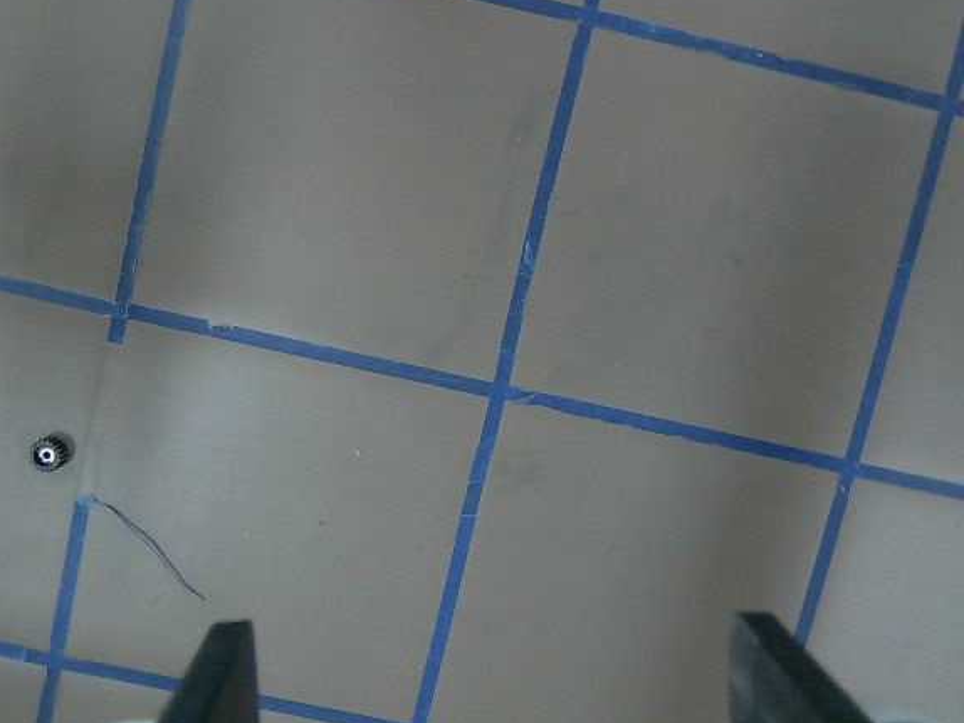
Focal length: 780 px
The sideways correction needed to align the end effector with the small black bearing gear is 10.1 in to the left.
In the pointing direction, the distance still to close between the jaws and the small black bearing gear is 13.2 in.
